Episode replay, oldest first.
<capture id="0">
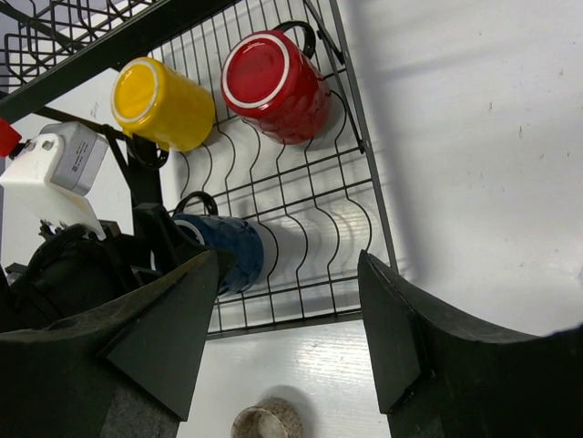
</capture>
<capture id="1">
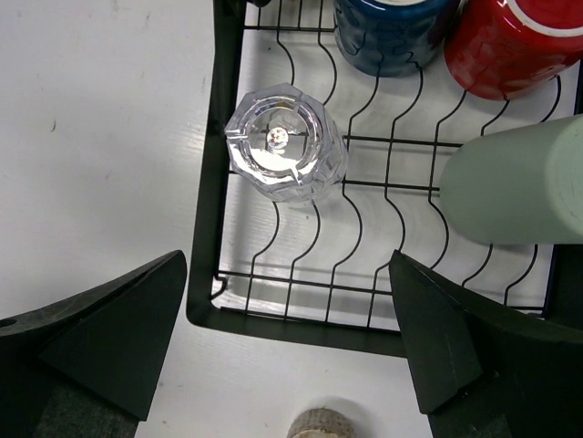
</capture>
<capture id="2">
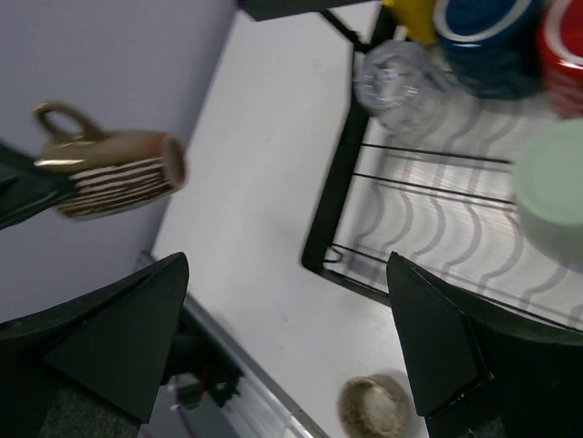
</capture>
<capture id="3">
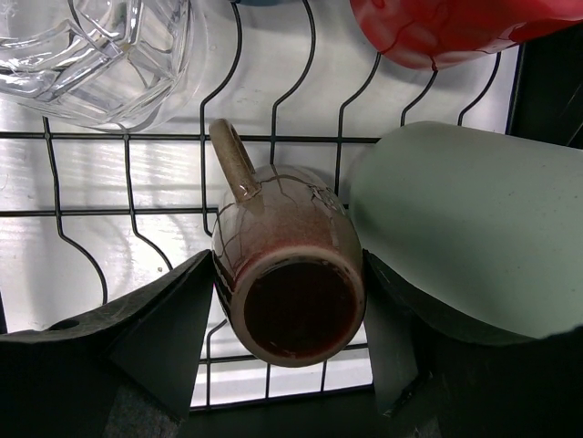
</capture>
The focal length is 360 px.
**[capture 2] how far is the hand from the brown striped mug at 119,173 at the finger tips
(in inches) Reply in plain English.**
My estimate: 6.4 inches.

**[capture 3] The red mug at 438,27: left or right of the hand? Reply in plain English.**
It's right for the red mug at 438,27.

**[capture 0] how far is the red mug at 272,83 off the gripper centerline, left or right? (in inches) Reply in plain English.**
It comes to 0.8 inches left.

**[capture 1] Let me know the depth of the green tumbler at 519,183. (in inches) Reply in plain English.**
I'd estimate 7.1 inches.

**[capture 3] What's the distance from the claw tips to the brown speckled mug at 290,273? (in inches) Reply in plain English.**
About 1.5 inches straight-line.

